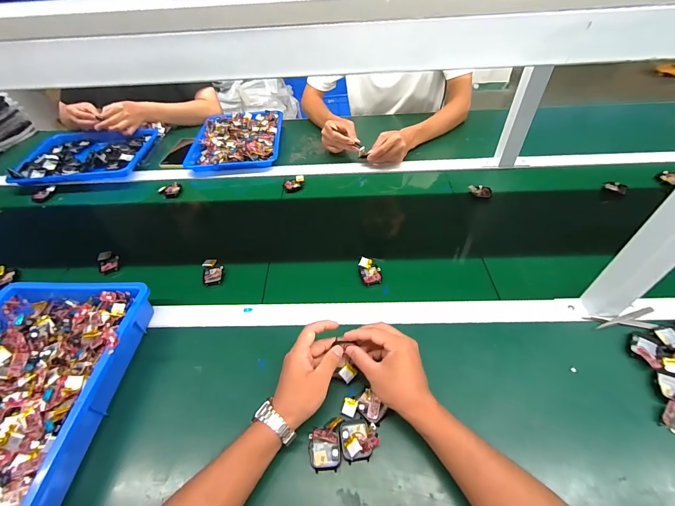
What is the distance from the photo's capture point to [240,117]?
974 mm

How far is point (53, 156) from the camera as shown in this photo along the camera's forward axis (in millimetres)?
835

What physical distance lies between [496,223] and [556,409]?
1.916 feet

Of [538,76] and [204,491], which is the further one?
[538,76]

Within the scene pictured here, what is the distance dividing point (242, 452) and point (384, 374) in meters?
0.181

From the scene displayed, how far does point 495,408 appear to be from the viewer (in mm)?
428

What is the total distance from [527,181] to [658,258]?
464 millimetres

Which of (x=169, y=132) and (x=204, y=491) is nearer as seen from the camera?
(x=204, y=491)

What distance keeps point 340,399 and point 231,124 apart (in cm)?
84.3

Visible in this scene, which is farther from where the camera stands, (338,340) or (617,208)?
(617,208)

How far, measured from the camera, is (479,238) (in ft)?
3.137

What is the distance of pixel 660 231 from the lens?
1.266ft

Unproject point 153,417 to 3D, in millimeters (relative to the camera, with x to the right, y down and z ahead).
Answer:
(-252, 225, 437)

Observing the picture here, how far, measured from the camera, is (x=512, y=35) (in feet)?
0.877

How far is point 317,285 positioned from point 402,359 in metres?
0.295

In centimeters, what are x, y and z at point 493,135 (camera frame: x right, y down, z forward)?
(41.8, -31.5, 85.6)

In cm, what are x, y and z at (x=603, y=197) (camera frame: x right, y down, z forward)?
(59.3, -12.4, 71.2)

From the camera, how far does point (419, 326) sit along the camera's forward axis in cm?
50.7

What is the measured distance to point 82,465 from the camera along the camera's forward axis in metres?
0.398

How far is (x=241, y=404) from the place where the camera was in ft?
1.488

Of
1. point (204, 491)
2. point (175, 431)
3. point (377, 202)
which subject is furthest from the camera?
point (377, 202)

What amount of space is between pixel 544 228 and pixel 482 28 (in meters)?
0.708

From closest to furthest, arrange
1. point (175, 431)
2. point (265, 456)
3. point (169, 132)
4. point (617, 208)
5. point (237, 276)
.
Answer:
point (265, 456) → point (175, 431) → point (237, 276) → point (617, 208) → point (169, 132)
